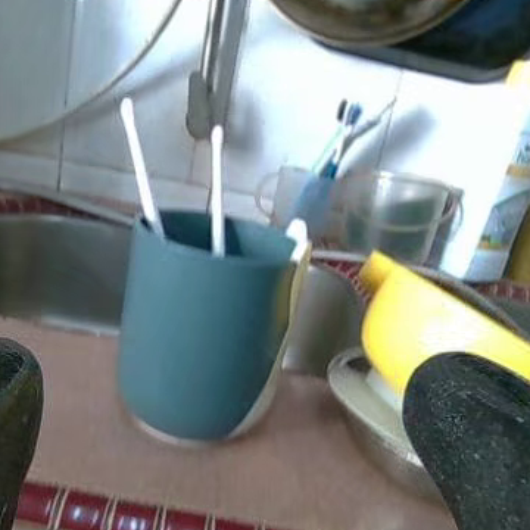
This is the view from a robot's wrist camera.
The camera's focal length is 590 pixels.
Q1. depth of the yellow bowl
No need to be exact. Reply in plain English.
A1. The yellow bowl sits about 25 centimetres away.

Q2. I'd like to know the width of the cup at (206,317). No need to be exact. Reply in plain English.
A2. roughly 7 centimetres

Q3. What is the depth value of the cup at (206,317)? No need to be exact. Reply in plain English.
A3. I'd estimate 23 centimetres.

